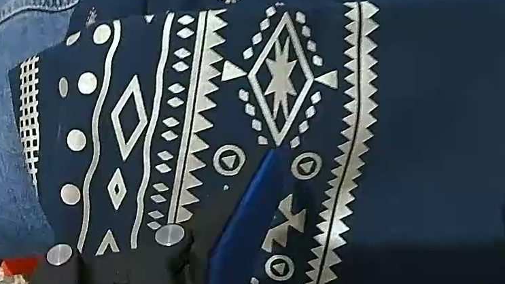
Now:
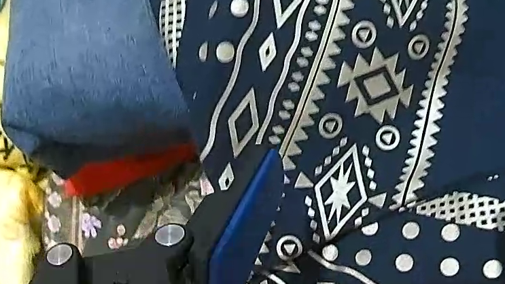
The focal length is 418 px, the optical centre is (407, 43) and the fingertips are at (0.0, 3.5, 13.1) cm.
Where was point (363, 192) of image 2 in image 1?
out of view
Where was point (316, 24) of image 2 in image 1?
[167, 154]
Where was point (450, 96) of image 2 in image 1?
[357, 217]
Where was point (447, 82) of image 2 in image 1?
[352, 199]
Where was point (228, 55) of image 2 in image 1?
[73, 198]
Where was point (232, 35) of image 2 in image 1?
[75, 174]
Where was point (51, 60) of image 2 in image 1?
out of view
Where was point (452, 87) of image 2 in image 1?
[359, 205]
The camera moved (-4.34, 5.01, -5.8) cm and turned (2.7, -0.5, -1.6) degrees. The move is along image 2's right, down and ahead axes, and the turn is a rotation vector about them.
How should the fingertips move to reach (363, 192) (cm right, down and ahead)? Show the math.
Match in image 1: out of view, so can't triangulate
Depth by eye ≈ 18.4 cm
Right of the camera ≈ -2.1 cm
Down from the camera ≈ 6.9 cm
From the fingertips = (right, down, depth) - fingertips = (-2.1, 6.9, 18.4) - (0.0, 3.5, 13.1) = (-2.1, 3.4, 5.3) cm
Is that point where the fingertips would close? no
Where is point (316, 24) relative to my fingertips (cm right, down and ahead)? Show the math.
Match in image 1: (167, 154)
Lens distortion: too large to triangulate
Depth by eye ≈ 18.1 cm
Right of the camera = (x - centre x) · depth / focal length = (316 - 407) · 18.1 / 418 = -3.9 cm
Down from the camera = (y - centre y) · depth / focal length = (24 - 43) · 18.1 / 418 = -0.8 cm
From the fingertips = (right, down, depth) - fingertips = (-3.9, -0.8, 18.1) - (0.0, 3.5, 13.1) = (-3.9, -4.3, 5.0) cm
Is that point where the fingertips would close? no
